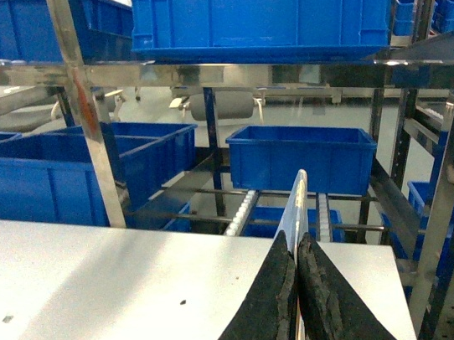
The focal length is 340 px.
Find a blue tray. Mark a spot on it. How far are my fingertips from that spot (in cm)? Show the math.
Where the fingertips would meet: at (295, 238), depth ≈ 10.1 cm
Blue tray: at (267, 154), depth ≈ 106.7 cm
Ahead = object depth - fingertip depth = 106.7 - 10.1 = 96.6 cm
Right of the fingertips ≈ -0.3 cm
Down from the fingertips ≈ -4.8 cm
Distance = √(ahead² + right² + down²) = √(96.6² + (-0.3)² + (-4.8)²) = 96.7 cm
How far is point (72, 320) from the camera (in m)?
0.519
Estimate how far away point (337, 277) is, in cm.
7.7
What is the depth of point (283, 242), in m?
0.089
